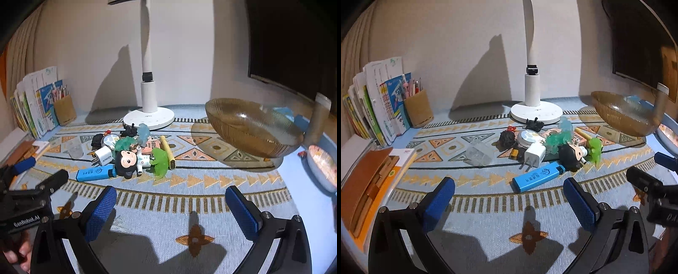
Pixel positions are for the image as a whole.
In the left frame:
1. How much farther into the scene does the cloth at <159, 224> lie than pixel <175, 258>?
37mm
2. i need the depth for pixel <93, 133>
343mm
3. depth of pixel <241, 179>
196mm
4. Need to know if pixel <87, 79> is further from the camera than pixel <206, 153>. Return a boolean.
True
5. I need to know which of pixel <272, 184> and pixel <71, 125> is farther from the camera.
Pixel <71, 125>
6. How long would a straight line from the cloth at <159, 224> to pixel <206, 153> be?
168mm
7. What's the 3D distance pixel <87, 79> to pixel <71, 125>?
203mm
